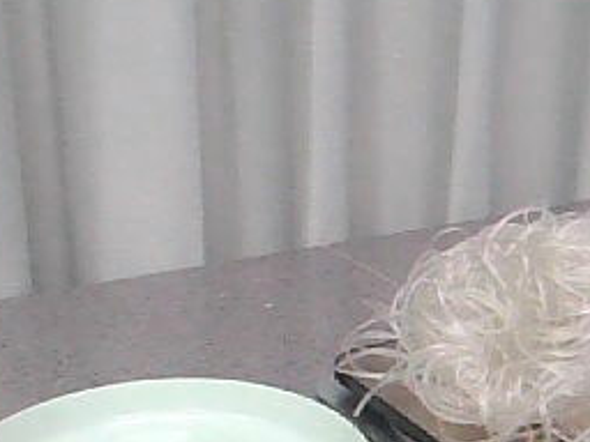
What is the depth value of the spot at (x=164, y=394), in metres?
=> 0.557m
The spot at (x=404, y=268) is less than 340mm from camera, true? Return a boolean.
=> false
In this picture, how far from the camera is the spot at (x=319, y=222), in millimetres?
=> 852mm
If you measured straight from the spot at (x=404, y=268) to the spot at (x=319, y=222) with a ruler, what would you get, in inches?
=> 3.4in
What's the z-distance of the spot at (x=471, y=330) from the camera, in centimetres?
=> 48.1cm
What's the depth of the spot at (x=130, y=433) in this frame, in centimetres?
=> 54.0cm
